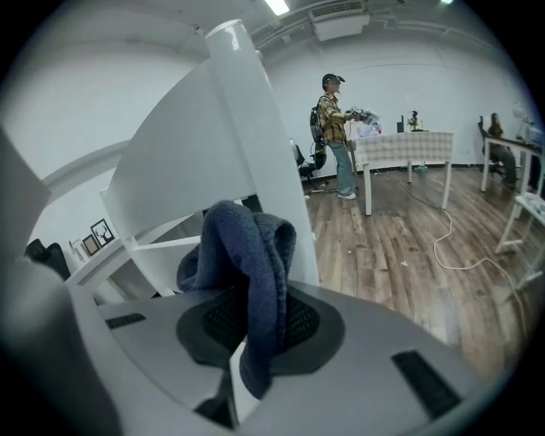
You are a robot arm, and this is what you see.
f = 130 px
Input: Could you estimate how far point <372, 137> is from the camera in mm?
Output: 755
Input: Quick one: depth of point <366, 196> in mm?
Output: 1009
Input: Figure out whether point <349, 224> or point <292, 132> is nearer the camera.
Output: point <349, 224>
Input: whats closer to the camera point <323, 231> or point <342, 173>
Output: point <323, 231>
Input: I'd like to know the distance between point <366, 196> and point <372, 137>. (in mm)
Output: 513
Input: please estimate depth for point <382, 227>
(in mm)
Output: 891
